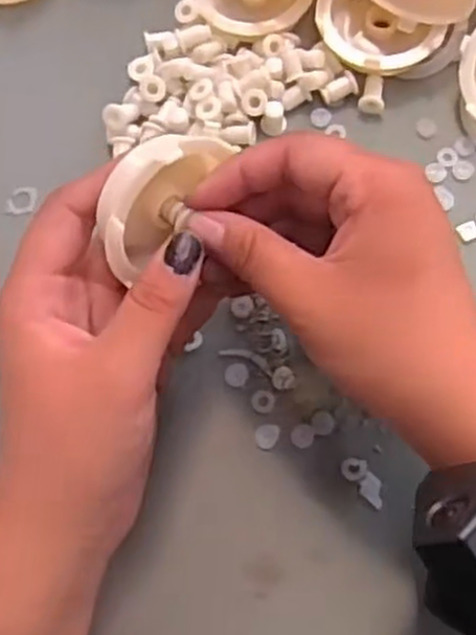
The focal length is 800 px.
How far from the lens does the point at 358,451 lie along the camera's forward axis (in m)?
0.31

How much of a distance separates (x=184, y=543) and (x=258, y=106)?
0.18 m

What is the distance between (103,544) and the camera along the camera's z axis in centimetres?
27.2

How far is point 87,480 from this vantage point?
0.26m

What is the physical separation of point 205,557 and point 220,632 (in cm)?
2.7

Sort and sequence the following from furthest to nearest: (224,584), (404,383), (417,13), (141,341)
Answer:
(417,13)
(224,584)
(141,341)
(404,383)

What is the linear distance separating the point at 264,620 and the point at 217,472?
2.24 inches

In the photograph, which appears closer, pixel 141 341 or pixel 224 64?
pixel 141 341

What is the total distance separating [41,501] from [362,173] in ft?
0.47

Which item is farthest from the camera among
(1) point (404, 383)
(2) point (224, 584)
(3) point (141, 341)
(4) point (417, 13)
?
(4) point (417, 13)

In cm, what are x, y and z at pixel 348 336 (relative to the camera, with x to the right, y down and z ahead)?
(3.4, 0.6, 24.0)

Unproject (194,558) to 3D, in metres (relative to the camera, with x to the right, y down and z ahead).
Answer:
(-0.016, 0.091, 0.309)

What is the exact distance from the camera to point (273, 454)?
31.5 cm

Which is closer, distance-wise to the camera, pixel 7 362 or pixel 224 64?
pixel 7 362

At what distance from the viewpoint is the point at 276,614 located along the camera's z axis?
0.30 metres

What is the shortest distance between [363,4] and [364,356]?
0.629 feet

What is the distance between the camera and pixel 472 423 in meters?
0.23

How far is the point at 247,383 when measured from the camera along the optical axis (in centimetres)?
32.3

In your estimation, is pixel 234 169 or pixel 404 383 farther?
pixel 234 169

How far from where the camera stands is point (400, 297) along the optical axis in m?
0.23

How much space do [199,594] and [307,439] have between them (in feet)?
0.23

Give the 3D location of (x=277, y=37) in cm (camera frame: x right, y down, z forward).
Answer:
(1.8, -12.6, 35.2)

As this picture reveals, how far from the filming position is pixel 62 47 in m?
0.39
